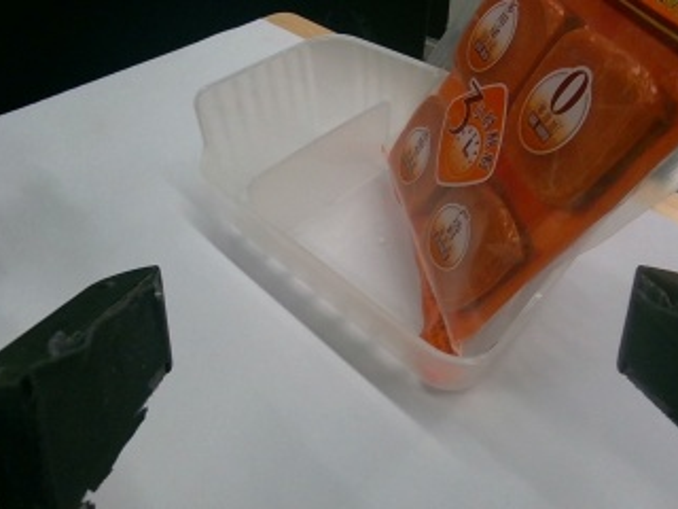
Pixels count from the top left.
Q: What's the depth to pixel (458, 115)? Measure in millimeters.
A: That's 245 mm.
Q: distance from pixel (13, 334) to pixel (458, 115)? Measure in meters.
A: My estimate is 0.298 m.
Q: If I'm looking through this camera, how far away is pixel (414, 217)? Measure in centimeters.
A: About 27.8 cm.
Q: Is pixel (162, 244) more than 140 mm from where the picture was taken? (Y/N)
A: Y
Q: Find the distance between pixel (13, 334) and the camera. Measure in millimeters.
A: Pixel (13, 334) sits about 290 mm away.
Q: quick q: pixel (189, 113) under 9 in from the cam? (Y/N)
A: N
